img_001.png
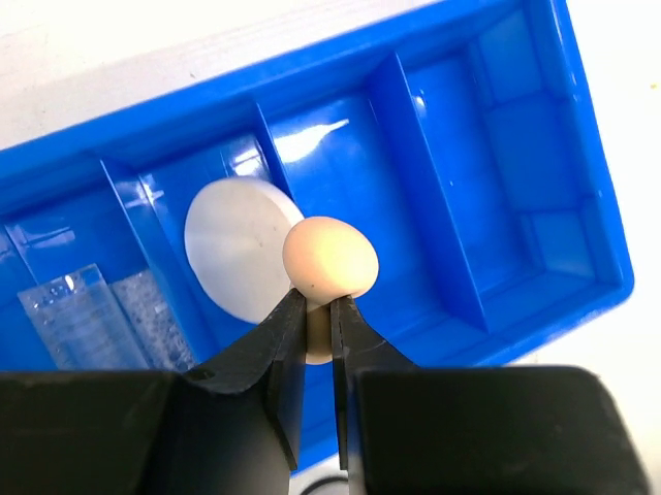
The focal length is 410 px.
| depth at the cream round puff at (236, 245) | 227 millimetres. |
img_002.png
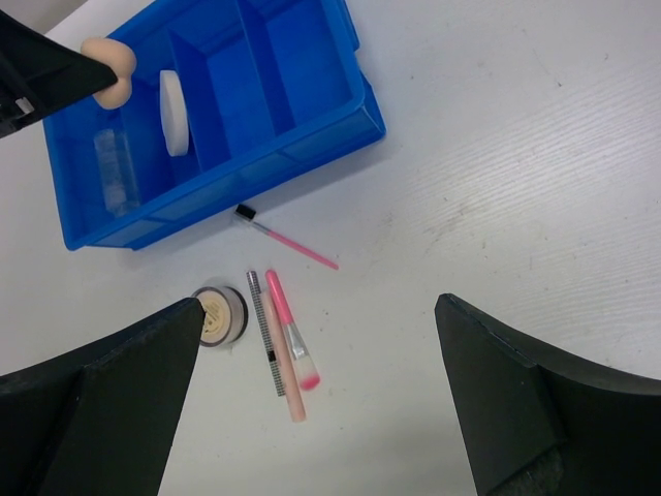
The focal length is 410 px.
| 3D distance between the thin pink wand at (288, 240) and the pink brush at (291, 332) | 92 millimetres. |
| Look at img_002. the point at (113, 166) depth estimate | 463 millimetres. |
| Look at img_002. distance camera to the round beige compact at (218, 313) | 413 millimetres. |
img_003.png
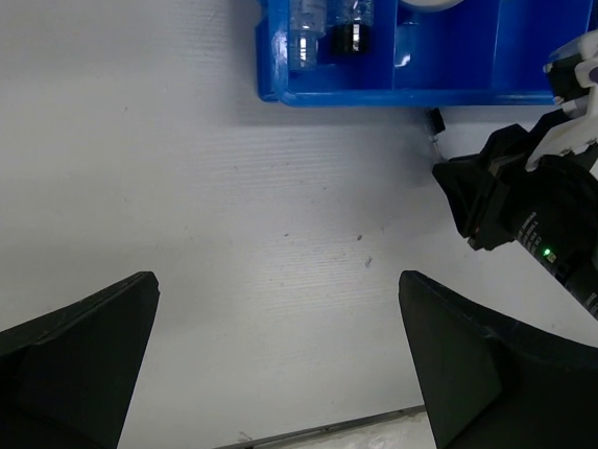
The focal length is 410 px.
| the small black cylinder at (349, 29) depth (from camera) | 298 millimetres. |
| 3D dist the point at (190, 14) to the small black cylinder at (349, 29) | 116 millimetres. |
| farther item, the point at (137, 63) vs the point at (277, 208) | The point at (277, 208). |
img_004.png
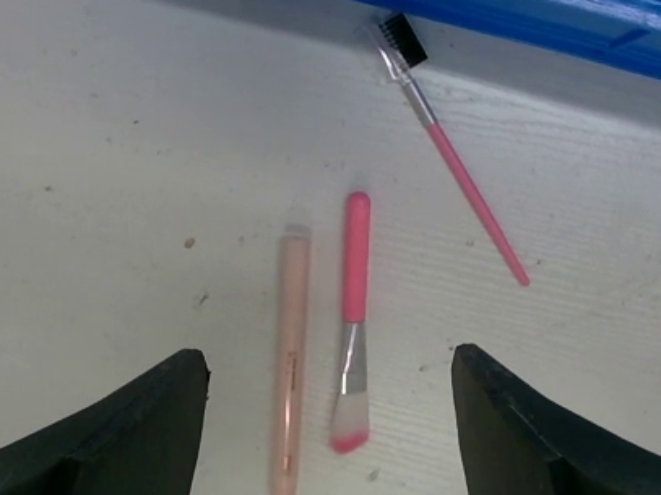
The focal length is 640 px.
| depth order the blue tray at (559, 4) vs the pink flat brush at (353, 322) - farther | The pink flat brush. |
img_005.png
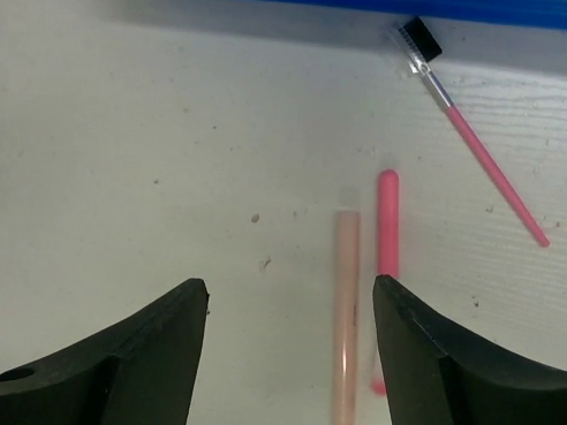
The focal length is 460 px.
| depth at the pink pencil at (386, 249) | 242 millimetres. |
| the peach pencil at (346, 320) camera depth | 254 millimetres. |
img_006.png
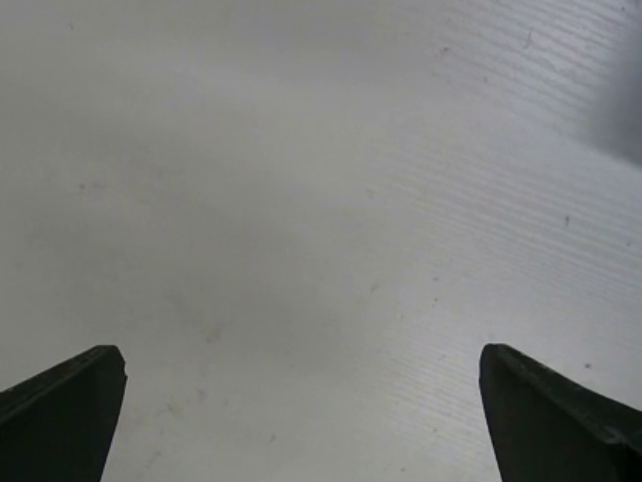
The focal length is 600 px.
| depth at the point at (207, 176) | 287 millimetres. |
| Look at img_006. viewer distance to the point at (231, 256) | 294 millimetres. |
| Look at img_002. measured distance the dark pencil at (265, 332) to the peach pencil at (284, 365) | 38 millimetres. |
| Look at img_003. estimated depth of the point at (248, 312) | 372 millimetres. |
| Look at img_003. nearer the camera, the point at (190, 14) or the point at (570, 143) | The point at (570, 143). |
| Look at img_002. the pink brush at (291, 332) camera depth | 403 millimetres. |
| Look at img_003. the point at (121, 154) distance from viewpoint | 309 millimetres. |
